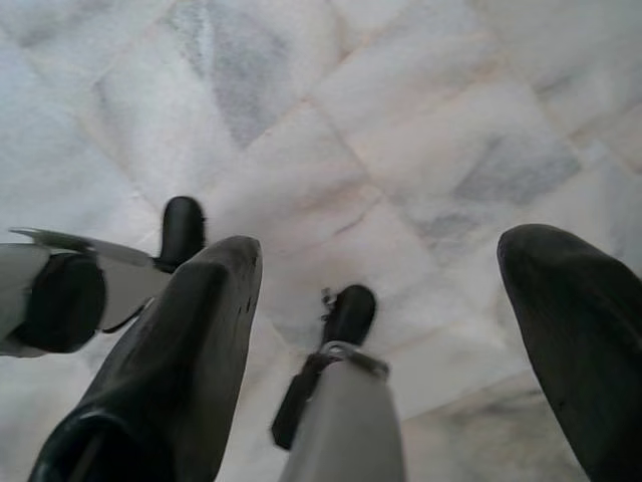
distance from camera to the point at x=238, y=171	64.5 cm
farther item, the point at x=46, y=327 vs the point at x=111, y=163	the point at x=111, y=163
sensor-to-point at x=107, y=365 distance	6.3 cm
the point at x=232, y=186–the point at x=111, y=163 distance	19.7 cm
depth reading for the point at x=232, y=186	64.9 cm
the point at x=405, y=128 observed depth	62.2 cm
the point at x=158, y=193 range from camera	65.4 cm
